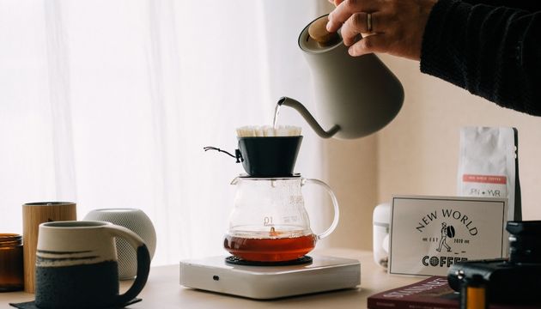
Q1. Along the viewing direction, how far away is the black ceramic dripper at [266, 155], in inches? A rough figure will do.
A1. About 53 inches.

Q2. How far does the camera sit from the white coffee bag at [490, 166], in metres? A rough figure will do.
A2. Roughly 1.53 metres.

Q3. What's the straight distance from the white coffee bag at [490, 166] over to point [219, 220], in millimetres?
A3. Estimated: 574 millimetres.

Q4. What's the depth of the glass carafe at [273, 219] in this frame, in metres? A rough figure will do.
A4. Approximately 1.38 metres.

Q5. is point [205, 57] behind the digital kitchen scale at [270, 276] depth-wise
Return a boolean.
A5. true

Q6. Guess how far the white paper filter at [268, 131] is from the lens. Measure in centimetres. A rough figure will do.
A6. 137 centimetres, roughly.

